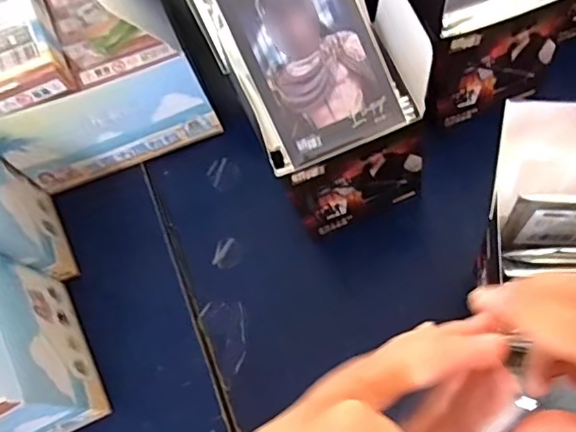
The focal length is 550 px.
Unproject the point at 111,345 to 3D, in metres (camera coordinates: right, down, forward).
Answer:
(-0.118, 0.096, 0.422)

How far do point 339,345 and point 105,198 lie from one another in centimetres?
21.6

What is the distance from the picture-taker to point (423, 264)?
0.414 m

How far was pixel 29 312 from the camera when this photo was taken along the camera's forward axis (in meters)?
0.377

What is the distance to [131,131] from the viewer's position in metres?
0.437

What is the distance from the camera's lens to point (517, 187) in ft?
0.879

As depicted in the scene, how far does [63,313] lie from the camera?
415mm

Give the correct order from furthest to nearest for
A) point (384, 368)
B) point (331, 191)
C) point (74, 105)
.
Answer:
point (74, 105), point (331, 191), point (384, 368)

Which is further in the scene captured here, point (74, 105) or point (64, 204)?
point (64, 204)

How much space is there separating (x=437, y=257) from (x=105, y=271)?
0.820ft

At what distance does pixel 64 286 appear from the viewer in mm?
438

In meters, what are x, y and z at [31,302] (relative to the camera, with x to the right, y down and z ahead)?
(-0.151, 0.059, 0.386)

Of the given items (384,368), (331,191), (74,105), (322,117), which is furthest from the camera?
(74,105)

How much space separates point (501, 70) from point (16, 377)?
0.352 meters

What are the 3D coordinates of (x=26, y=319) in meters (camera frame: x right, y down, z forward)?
(-0.148, 0.066, 0.369)

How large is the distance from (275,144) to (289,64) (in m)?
0.043

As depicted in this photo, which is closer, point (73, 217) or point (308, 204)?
point (308, 204)

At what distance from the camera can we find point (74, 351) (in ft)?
1.303

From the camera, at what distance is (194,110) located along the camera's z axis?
445mm

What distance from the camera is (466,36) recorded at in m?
0.345

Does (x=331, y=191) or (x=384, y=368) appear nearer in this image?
(x=384, y=368)

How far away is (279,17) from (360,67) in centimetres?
5.0

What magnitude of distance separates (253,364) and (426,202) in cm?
17.7
